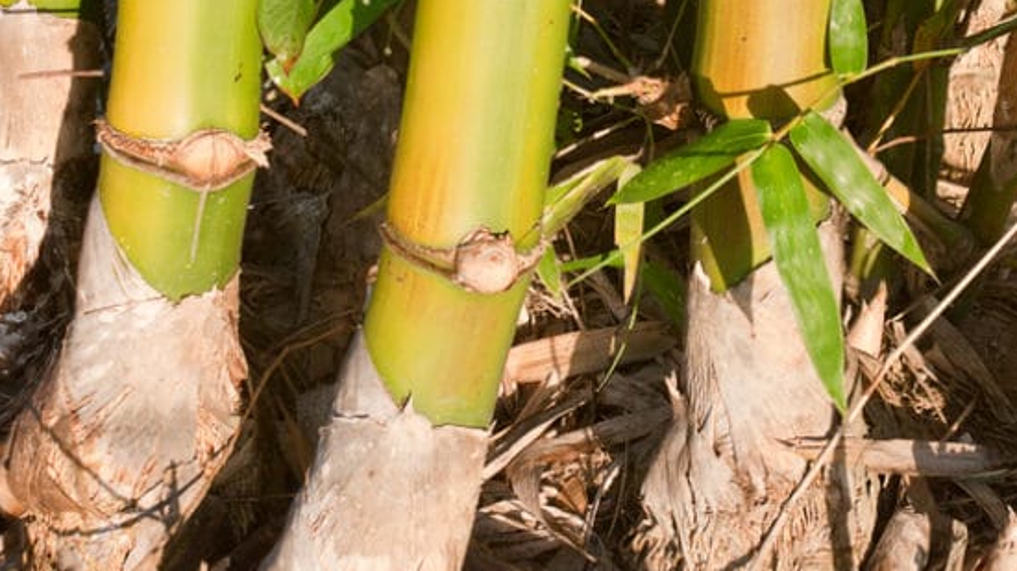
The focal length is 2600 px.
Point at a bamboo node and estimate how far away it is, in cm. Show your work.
Position in the image: (189, 156)
Endpoints: (98, 145), (265, 161)
Size in the image = √((265 − 98)² + (161 − 145)²) = 168 px
True size ≈ 7.4 cm
Depth = focal length × true size ÷ size in the image = 2600 × 7.4 ÷ 168 = 114.5 cm
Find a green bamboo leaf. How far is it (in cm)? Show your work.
Position in the image: (801, 263)
Endpoints: (770, 150), (842, 409)
Size in the image = √((842 − 770)² + (409 − 150)²) = 269 px
True size ≈ 10.5 cm
Depth = focal length × true size ÷ size in the image = 2600 × 10.5 ÷ 269 = 101.5 cm
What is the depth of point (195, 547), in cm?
121.6
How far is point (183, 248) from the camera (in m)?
1.165
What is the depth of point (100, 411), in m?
1.171
